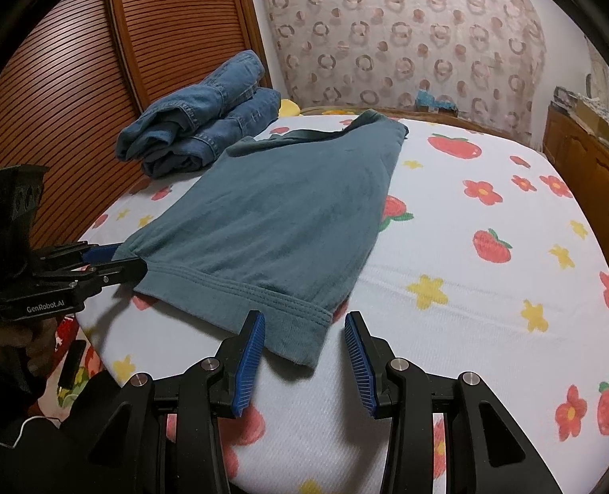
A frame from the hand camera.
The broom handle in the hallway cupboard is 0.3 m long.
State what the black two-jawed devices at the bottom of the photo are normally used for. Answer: Gripping and picking up objects
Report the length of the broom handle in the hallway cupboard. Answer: The broom handle is 0.3 m long.
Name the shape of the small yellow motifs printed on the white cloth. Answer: Five-pointed stars
How far apart, point to point, are the fruit-and-flower sheet seen at x=485, y=262 and the point at x=463, y=239 in centimetres? Number only. Answer: 2.7
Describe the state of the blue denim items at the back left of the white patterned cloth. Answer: They are folded and stacked on top of each other.
